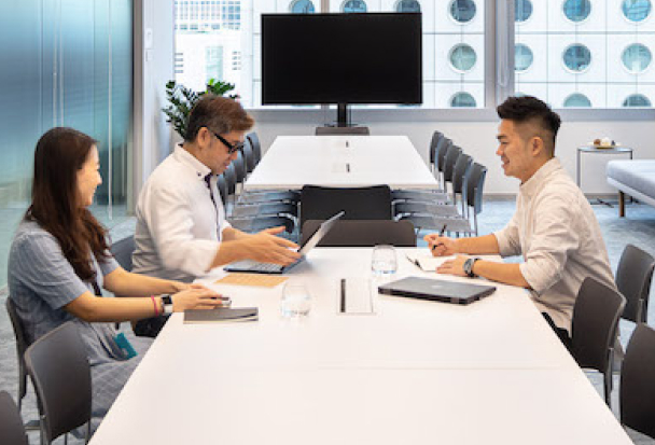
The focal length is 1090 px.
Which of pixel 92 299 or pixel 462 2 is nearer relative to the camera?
pixel 92 299

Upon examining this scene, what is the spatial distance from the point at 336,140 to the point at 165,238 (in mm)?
5371

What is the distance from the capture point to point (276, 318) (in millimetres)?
3226

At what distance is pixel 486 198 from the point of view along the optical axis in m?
11.9

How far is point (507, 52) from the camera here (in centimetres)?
1188

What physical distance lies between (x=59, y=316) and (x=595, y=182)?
9.16 metres

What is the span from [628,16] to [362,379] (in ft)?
33.4

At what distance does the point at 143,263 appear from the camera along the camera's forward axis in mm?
4274

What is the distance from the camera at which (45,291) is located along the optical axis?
134 inches

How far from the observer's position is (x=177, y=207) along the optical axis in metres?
4.02

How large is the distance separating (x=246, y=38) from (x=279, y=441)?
33.5ft

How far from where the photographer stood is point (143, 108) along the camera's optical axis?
34.5ft

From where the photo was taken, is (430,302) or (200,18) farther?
(200,18)

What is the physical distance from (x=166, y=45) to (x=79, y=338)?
8.90 metres

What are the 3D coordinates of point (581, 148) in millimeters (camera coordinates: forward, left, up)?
(11419, -2645, 776)

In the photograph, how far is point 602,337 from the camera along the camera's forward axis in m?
3.36

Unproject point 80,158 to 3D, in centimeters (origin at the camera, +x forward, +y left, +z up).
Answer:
(343, 78, 20)

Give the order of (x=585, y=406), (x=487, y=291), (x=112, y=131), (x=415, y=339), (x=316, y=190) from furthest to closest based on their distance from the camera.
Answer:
1. (x=112, y=131)
2. (x=316, y=190)
3. (x=487, y=291)
4. (x=415, y=339)
5. (x=585, y=406)

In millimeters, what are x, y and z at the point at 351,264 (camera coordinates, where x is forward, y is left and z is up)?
(4110, -91, -157)

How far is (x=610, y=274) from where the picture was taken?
3970 mm

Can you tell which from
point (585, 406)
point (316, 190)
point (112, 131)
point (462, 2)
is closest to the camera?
point (585, 406)

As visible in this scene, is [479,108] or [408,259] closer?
[408,259]

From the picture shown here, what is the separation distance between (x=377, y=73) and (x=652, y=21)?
3292 mm
